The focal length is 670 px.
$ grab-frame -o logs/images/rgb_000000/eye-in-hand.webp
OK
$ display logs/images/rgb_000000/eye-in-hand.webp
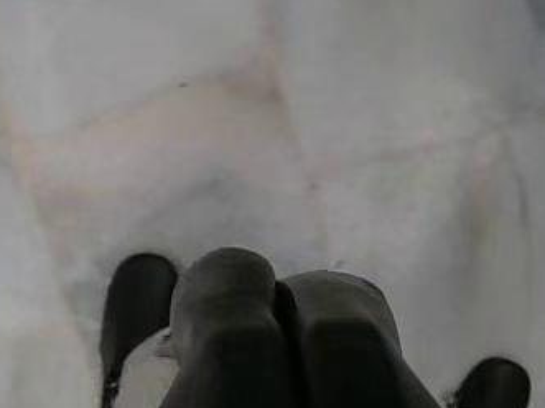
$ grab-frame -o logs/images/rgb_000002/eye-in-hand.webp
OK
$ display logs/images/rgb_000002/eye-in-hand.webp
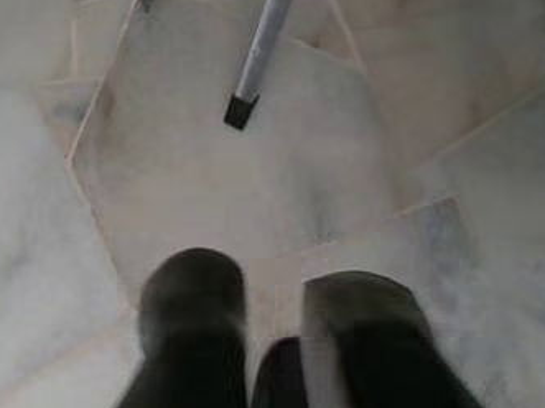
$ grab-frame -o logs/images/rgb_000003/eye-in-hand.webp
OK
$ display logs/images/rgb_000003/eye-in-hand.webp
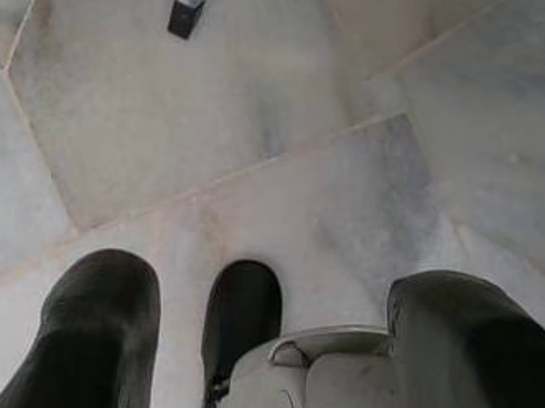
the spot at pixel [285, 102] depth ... 0.65 metres
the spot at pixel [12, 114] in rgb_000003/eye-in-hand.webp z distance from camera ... 0.62 metres
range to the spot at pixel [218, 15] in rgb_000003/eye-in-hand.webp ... 0.65 metres
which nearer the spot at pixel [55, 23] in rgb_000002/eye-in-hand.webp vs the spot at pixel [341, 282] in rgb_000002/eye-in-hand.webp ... the spot at pixel [341, 282] in rgb_000002/eye-in-hand.webp
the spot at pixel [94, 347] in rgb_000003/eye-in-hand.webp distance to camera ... 0.07 metres
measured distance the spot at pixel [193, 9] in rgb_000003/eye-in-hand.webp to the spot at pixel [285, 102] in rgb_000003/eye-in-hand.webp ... 0.12 metres
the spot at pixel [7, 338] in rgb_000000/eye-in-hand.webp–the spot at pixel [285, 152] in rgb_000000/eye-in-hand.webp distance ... 0.31 metres
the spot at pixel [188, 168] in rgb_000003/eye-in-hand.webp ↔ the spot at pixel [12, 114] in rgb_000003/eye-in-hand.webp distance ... 0.17 metres
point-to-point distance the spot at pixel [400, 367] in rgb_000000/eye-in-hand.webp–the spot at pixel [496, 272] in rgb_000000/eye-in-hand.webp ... 0.64 metres
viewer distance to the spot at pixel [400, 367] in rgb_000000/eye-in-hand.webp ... 0.07 metres
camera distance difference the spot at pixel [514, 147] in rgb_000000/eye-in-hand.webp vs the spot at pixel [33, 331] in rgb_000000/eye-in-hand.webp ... 0.09 metres
